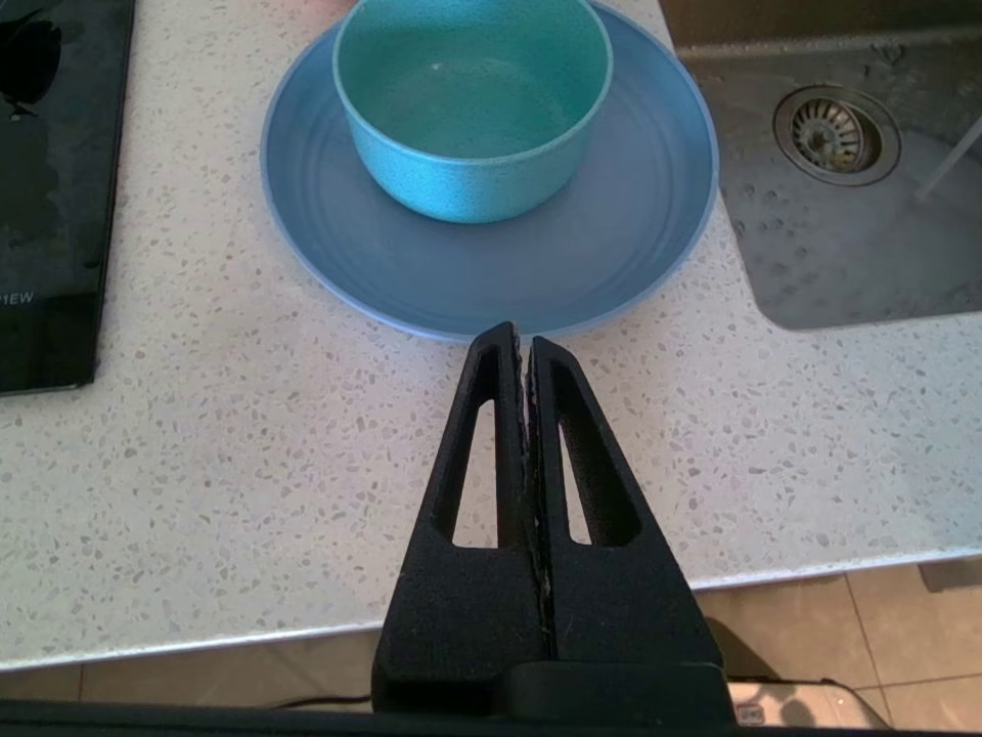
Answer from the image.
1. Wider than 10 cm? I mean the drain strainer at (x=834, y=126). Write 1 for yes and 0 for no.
0
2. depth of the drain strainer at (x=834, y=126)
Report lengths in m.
0.345
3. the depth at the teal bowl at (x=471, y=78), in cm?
32.8
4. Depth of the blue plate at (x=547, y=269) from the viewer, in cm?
29.7
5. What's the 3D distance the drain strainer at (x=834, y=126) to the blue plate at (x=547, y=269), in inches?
7.2
